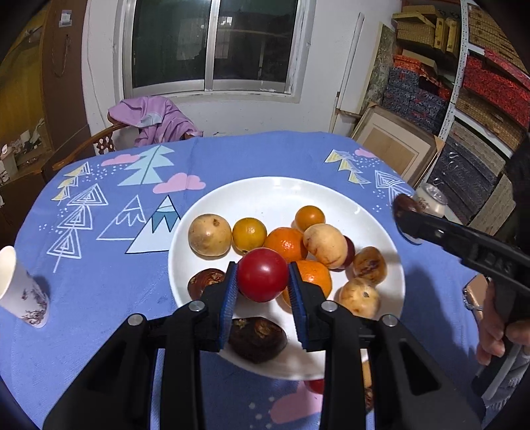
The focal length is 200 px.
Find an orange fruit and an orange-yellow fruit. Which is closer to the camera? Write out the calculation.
Orange fruit: at (286, 240), depth ≈ 19.2 cm
Orange-yellow fruit: at (310, 215), depth ≈ 23.2 cm
Depths: 19.2 < 23.2
Closer to the camera: orange fruit
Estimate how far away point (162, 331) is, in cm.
6.5
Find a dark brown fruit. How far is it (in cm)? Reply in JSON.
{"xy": [256, 339], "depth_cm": 12.5}
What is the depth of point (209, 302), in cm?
8.2
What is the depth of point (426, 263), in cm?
24.5
